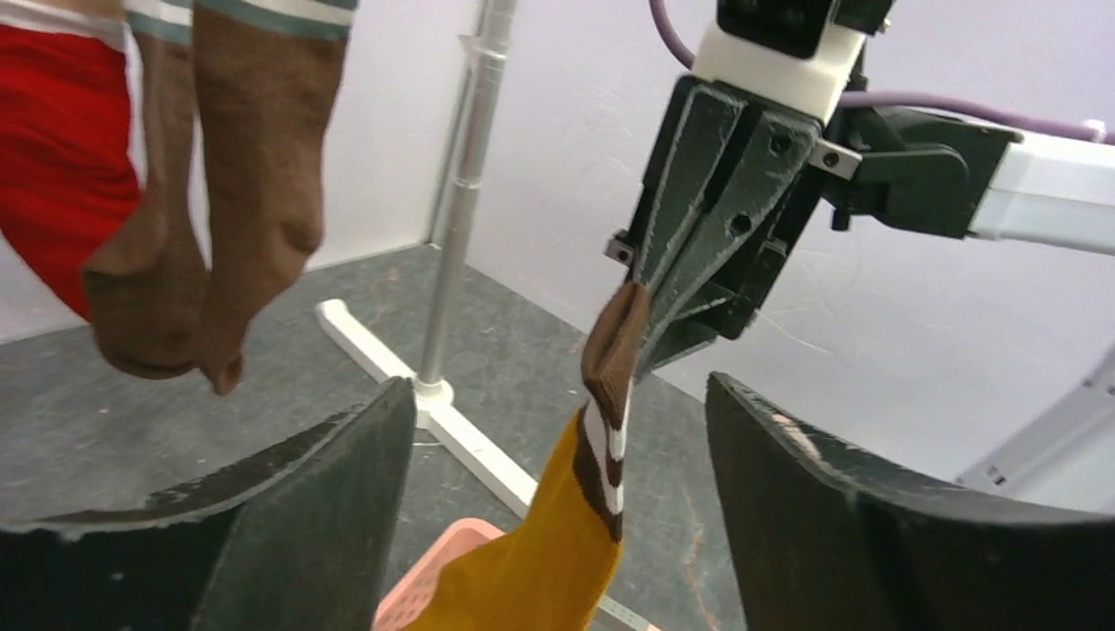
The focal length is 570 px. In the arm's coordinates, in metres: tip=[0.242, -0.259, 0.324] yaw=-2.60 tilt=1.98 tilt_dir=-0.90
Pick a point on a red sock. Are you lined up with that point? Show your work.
Red sock: pixel (67, 176)
Where the gripper would land if it went straight down: below the image
Error right in the image ≈ -0.288 m
Error up in the image ≈ 0.218 m
Image right, in the arm's axes = (cos(yaw), sin(yaw)) = (cos(-2.60), sin(-2.60)) = (-0.857, -0.516)
Image up, in the arm's axes = (-sin(yaw), cos(yaw)) = (0.516, -0.857)
Move = error right × image right + error up × image up = -0.288 × (-0.857, -0.516) + 0.218 × (0.516, -0.857) = (0.359, -0.038) m
Target = tip + move = (0.242, -0.259) + (0.359, -0.038) = (0.601, -0.297) m
Length of the move = √(0.359² + (-0.038)²) = 0.361 m
Lined up (within 0.02 m)? 0.361 ≥ 0.02, so no
